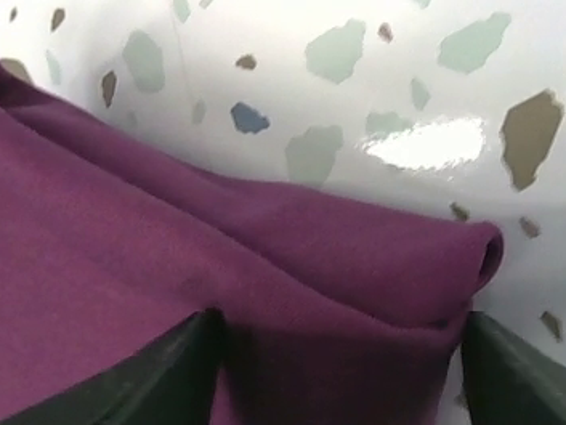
Query: Could you estimate how far point (525, 374) is from the camera, in centimetres? Just the number.
Result: 9.7
Query: depth from camera for point (48, 55)
In centimetres, please. Just the number.
Result: 26.7
Query: From the camera, how far is point (367, 291), in centimetres? Just the number.
Result: 13.5
Query: In this photo, does point (167, 21) lie less than 10 centimetres from the point the shot was taken from? (yes/no)
Result: no
Query: Can you tell me which is farther away, point (270, 61) or point (311, 292)?
Result: point (270, 61)
Query: Find the depth of point (400, 199). In centimetres, please. Just the number.
Result: 18.2
Query: How much distance lies between point (525, 374) and point (400, 199), point to point, in centimetres? Just the number.
Result: 9.1
